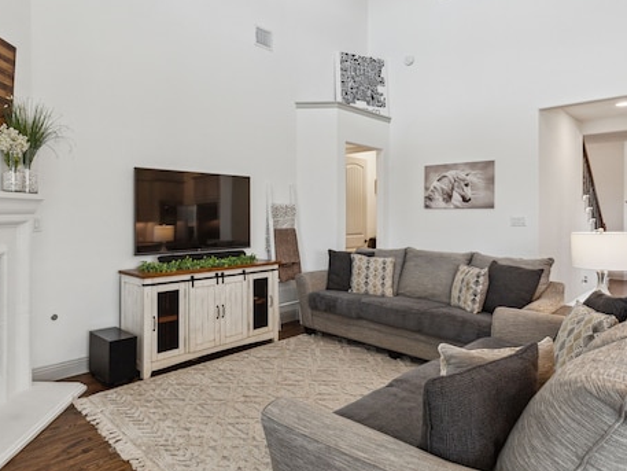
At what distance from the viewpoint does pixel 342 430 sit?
4.36 feet

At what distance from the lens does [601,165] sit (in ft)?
30.5

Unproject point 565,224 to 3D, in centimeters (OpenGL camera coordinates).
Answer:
(312, 15, -599)

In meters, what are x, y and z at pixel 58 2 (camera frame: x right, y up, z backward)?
(-1.99, 1.82, -3.22)

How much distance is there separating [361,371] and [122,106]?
2.99m

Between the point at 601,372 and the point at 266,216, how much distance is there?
4.19 m

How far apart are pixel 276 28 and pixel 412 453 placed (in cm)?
501

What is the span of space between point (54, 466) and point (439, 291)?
10.8ft

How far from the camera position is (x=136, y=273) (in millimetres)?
3496

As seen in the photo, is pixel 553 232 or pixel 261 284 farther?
pixel 553 232

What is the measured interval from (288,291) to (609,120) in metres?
4.64

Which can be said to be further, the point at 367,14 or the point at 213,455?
the point at 367,14

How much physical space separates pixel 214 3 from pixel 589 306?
419cm

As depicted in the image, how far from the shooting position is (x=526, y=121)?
531cm

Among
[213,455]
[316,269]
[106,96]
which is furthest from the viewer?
[316,269]

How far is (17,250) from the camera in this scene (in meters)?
2.82

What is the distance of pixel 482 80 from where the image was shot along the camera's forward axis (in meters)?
5.60

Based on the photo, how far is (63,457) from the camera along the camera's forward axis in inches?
89.9

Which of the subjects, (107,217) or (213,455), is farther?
(107,217)

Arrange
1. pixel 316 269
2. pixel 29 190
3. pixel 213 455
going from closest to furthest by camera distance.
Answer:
pixel 213 455, pixel 29 190, pixel 316 269

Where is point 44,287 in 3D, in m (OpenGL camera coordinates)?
(-2.04, -0.40, -3.22)

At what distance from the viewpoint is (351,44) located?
20.5 feet

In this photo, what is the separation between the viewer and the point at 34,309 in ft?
10.4
